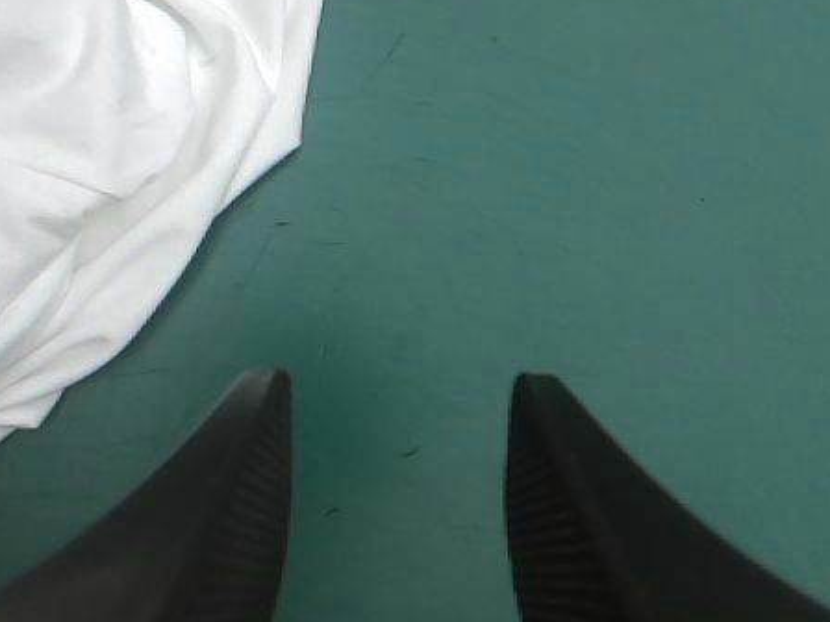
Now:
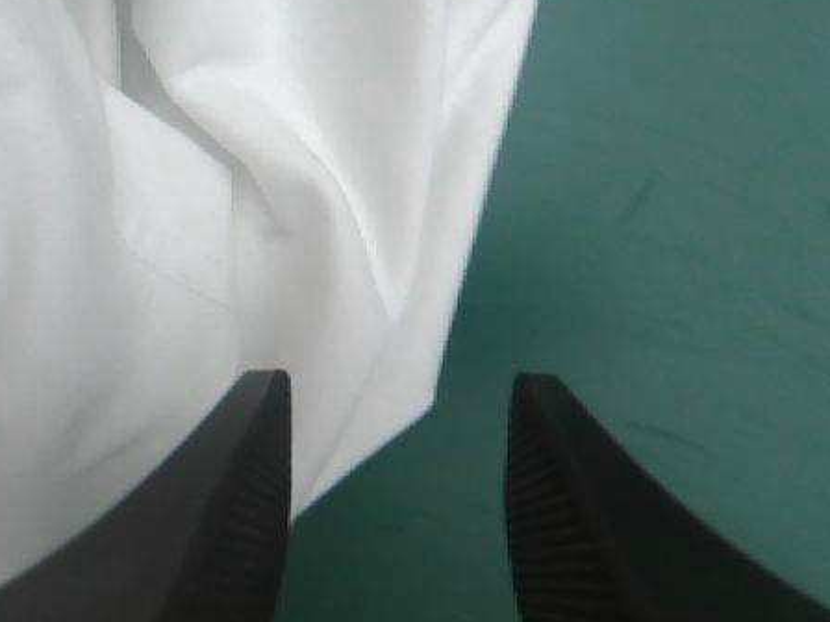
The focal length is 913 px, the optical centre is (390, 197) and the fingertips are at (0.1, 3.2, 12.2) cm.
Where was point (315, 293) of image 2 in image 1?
[230, 79]
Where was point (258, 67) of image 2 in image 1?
out of view
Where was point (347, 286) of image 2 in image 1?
[247, 75]
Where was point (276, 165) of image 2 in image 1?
[207, 19]
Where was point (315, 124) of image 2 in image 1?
[224, 1]
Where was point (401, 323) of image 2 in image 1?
[277, 93]
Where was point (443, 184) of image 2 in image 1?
[292, 30]
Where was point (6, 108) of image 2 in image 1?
out of view
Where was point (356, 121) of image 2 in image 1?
out of view
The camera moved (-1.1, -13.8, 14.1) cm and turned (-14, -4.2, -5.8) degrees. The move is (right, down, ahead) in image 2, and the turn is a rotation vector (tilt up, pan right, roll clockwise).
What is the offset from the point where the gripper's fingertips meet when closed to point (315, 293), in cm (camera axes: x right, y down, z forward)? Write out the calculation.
Match in image 1: (230, 79)
Lens distortion: small
Corrected for the turn = (230, 79) rotated by (14, 4.2, 5.8) degrees = (315, -171)
Disparity in y = -171 - 293 = -464 px
Pixels from centre = -171 - 197 = -368 px
Depth = (focal length × move down - pixels from centre × move ahead) / disparity = (913 × (-13.8) - (-368) × 14.1) / (-464) = (-12599.4 - (-5188.8)) / (-464) = -7410.6 / (-464) = 16.0 cm
Right of the camera = (x - centre x) × depth / focal length = (315 - 390) × 16.0 / 913 = -1.3 cm
Down from the camera = (y - centre y) × depth / focal length = (293 - 197) × 16.0 / 913 = 1.7 cm
From the fingertips = (right, down, depth) - fingertips = (-1.3, 1.7, 16.0) - (0.1, 3.2, 12.2) = (-1.4, -1.5, 3.8) cm
Between the fingers? no
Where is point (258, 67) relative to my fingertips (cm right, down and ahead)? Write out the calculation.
Match in image 1: out of view, so can't triangulate
Depth by eye ≈ 15.8 cm
Right of the camera = (x - centre x) × depth / focal length = (258 - 390) × 15.8 / 913 = -2.3 cm
Down from the camera = (y - centre y) × depth / focal length = (67 - 197) × 15.8 / 913 = -2.2 cm
From the fingertips = (right, down, depth) - fingertips = (-2.3, -2.2, 15.8) - (0.1, 3.2, 12.2) = (-2.4, -5.4, 3.6) cm
Between the fingers? no
